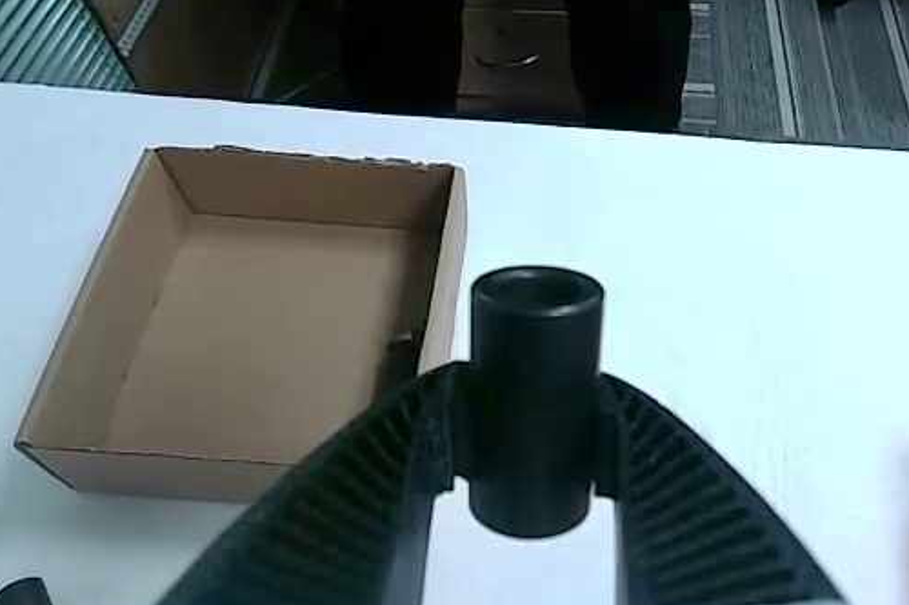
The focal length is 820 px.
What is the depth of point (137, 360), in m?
0.38
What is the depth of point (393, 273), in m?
0.41
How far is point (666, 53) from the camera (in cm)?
96.7
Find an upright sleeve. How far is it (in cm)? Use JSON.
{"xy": [535, 355], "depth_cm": 12.9}
